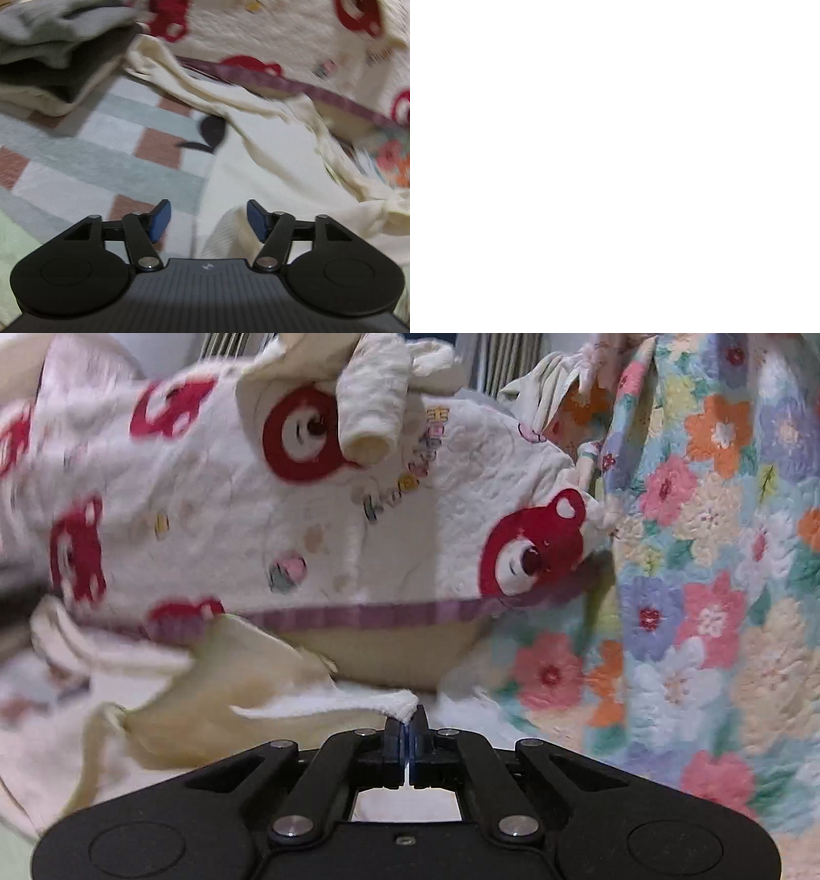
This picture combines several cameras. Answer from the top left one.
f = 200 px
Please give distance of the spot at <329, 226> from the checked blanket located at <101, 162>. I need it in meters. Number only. 0.260
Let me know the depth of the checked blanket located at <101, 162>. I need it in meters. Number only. 0.245
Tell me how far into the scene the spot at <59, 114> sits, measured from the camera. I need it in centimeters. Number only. 24.4
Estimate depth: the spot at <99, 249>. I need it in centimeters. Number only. 6.5
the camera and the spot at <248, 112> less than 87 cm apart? Yes
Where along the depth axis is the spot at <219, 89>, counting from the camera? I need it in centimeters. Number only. 45.8
